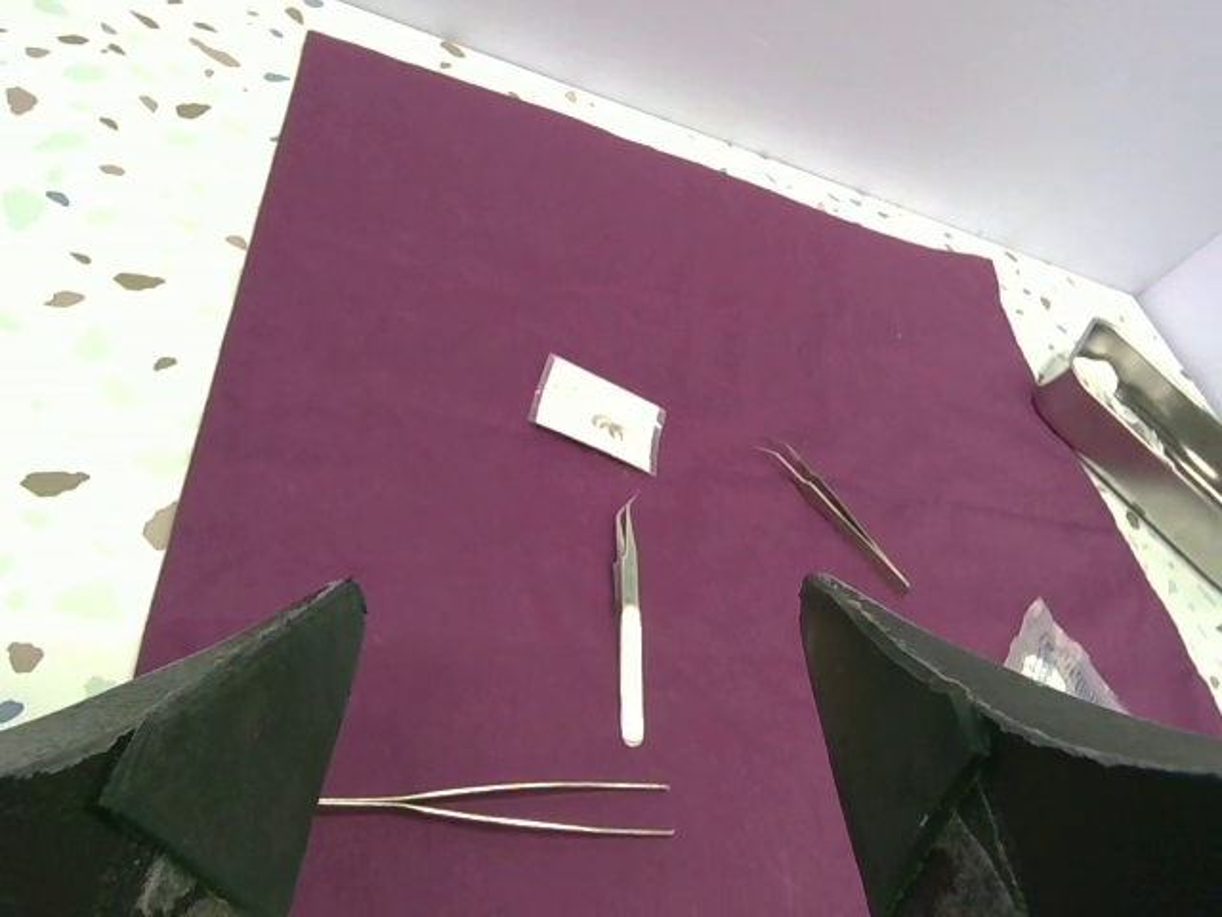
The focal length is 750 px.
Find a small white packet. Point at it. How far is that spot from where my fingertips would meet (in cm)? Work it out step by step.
Where the fingertips would meet: at (582, 588), depth ~ 14.8 cm
Small white packet: at (596, 409), depth ~ 39.6 cm
Ahead = object depth - fingertip depth = 39.6 - 14.8 = 24.8 cm
Right of the fingertips ~ -0.6 cm
Down from the fingertips ~ -5.4 cm
Distance = sqrt(ahead**2 + right**2 + down**2) = sqrt(24.8**2 + (-0.6)**2 + (-5.4)**2) = 25.4 cm
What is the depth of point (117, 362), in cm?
30.2
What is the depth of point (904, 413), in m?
0.520
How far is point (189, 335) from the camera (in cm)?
32.3
